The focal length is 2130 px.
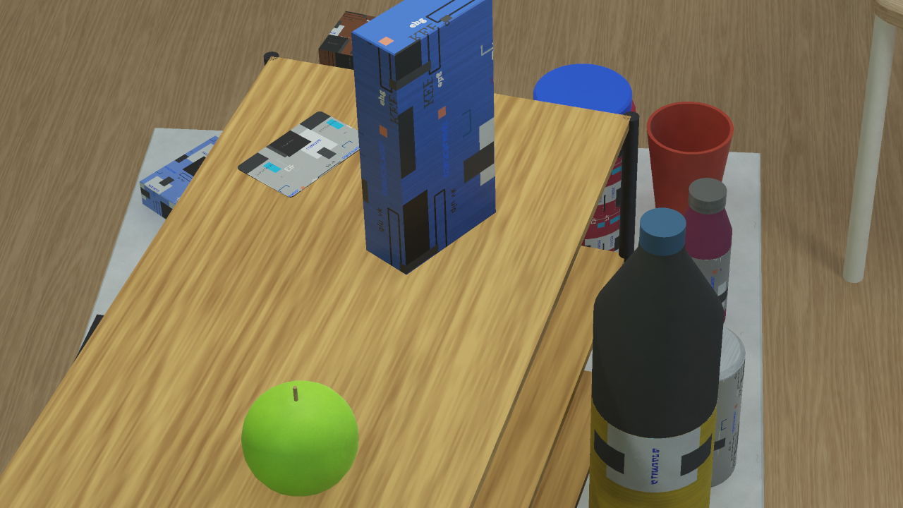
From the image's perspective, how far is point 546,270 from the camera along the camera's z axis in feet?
4.640

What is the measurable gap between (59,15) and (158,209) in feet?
5.336

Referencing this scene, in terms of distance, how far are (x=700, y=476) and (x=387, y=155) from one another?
0.339m

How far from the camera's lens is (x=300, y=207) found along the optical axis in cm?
147.1

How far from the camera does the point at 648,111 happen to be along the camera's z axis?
3202mm

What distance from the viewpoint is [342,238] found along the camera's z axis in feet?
4.741

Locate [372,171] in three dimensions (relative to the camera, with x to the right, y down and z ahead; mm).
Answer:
(-51, -53, 1380)

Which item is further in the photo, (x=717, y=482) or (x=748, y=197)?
(x=748, y=197)

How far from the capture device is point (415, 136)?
135.1 centimetres

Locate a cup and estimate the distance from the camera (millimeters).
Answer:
[686,149], 1873 millimeters

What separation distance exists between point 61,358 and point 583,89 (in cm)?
126.2

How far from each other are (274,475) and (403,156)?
0.770 feet

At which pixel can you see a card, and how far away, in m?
(302,154), 1.514 m

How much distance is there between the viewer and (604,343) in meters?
1.426

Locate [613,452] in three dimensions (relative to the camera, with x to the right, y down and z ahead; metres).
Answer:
(0.113, 0.138, 1.481)

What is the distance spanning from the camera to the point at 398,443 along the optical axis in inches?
51.07

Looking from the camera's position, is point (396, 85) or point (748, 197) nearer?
point (396, 85)

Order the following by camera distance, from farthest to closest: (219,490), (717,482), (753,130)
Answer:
(753,130)
(717,482)
(219,490)

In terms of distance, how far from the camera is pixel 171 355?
1362 mm
